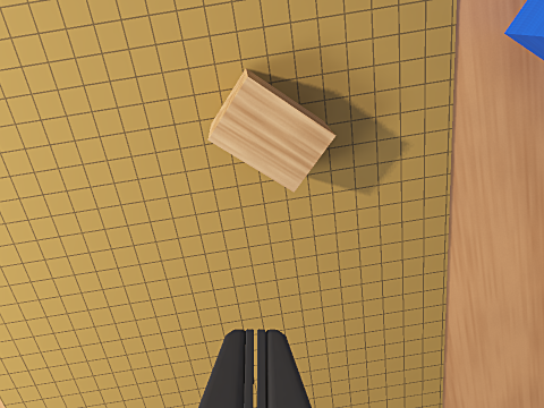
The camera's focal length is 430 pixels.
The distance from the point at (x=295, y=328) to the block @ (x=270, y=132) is 5.7 inches.
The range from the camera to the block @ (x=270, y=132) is 7.8 inches.
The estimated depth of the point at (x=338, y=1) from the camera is 8.1 inches.
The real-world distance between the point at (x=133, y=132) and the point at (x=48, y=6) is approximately 2.7 inches.
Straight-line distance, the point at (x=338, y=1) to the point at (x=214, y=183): 4.4 inches.
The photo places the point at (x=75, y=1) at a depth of 7.8 inches.
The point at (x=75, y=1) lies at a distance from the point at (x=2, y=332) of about 8.0 inches.
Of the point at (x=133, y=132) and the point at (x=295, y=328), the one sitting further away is the point at (x=295, y=328).
